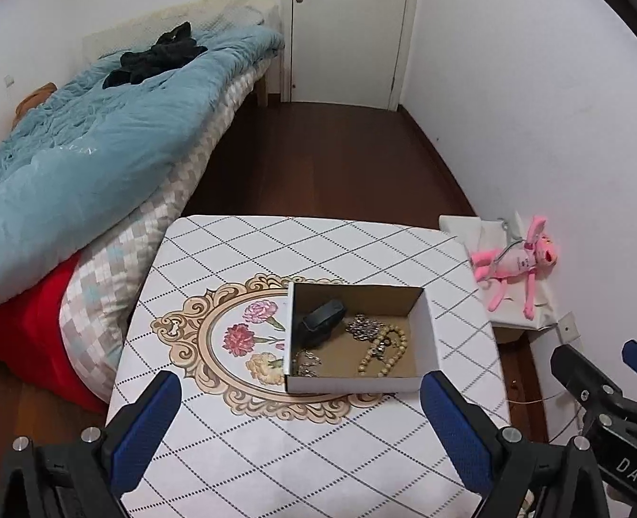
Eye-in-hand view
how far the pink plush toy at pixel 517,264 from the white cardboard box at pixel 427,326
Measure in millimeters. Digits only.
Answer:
636
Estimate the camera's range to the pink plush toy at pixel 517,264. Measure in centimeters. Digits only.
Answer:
74
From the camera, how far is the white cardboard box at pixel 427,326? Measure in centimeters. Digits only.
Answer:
33
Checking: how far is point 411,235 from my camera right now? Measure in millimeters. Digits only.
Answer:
515
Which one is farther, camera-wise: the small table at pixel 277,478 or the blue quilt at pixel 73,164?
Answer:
blue quilt
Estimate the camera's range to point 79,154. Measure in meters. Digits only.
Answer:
0.36
